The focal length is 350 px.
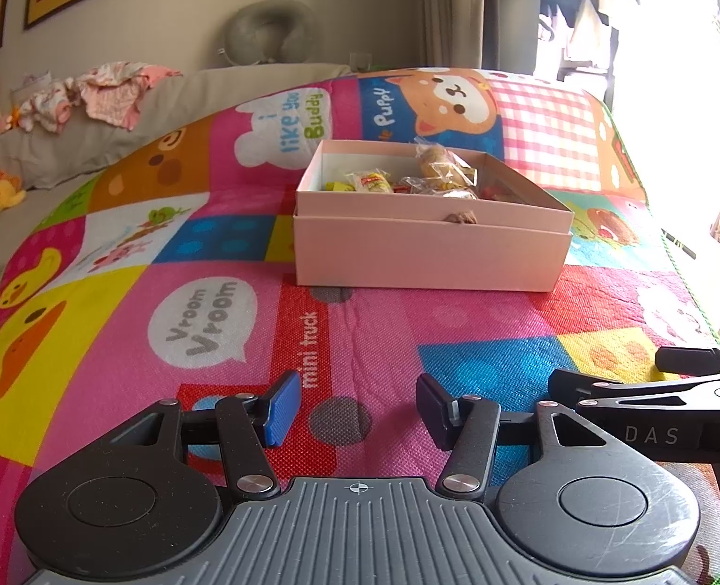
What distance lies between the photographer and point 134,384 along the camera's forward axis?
5.98 inches

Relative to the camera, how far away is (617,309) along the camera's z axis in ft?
0.782

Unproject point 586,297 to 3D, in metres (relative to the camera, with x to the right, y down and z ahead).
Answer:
(0.190, 0.003, 0.252)

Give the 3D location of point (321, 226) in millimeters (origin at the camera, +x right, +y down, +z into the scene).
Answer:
(-24, -41, 217)

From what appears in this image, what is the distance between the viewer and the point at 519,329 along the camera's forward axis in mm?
215

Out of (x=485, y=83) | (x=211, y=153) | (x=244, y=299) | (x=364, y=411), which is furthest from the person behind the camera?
(x=485, y=83)

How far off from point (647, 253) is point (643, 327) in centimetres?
20.9

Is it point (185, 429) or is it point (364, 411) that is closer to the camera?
point (185, 429)

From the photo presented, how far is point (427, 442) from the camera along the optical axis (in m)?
0.144

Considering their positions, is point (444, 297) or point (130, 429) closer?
point (130, 429)

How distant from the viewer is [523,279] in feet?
0.794

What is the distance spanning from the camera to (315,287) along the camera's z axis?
240 mm

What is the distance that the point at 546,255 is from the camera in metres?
0.230

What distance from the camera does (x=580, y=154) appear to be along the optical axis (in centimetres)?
45.0

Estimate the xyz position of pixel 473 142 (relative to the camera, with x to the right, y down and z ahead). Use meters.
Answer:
(0.154, -0.203, 0.429)

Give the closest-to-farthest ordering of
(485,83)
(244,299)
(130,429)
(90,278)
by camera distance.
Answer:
1. (130,429)
2. (244,299)
3. (90,278)
4. (485,83)

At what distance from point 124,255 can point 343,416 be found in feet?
0.893

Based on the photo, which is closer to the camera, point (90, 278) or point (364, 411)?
point (364, 411)

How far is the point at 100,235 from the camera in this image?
0.377 metres

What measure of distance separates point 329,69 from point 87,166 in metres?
0.882

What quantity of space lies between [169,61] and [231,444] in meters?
1.362

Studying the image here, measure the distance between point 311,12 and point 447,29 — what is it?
1.673 ft

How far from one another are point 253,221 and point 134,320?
0.166 metres
